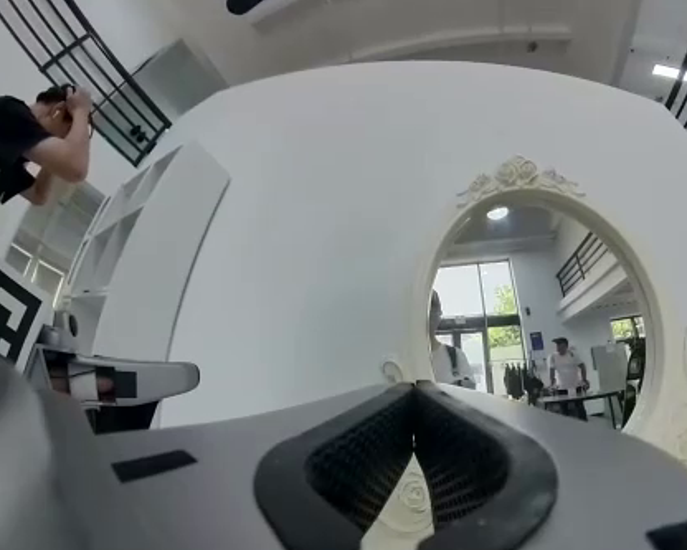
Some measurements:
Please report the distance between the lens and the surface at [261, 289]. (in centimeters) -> 69.5 centimeters
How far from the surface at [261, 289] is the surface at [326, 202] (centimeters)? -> 30.4 centimeters
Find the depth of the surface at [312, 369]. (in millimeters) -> 531 millimeters
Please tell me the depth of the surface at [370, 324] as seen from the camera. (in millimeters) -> 515 millimeters
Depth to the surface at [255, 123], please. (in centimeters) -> 130.2 centimeters
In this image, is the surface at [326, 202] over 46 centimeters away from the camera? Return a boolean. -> true
